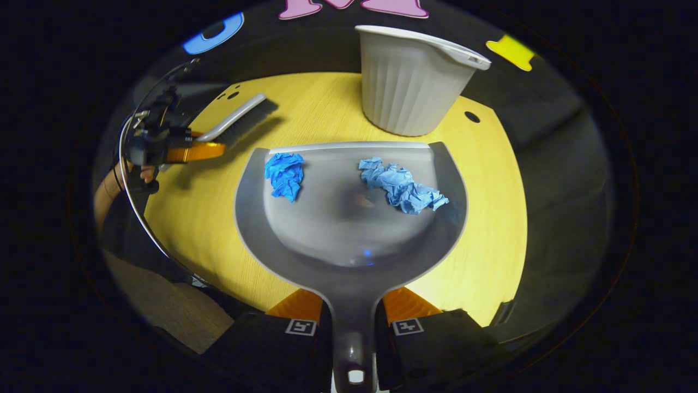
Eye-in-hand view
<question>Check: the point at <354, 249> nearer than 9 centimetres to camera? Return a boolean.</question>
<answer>False</answer>
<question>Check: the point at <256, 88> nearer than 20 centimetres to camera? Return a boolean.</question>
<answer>False</answer>
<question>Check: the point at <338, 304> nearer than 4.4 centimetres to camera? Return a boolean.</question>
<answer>False</answer>
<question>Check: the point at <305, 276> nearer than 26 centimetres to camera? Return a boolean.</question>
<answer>True</answer>
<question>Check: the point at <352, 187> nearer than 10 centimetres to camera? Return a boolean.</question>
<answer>False</answer>
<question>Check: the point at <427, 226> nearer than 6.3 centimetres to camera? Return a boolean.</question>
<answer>False</answer>
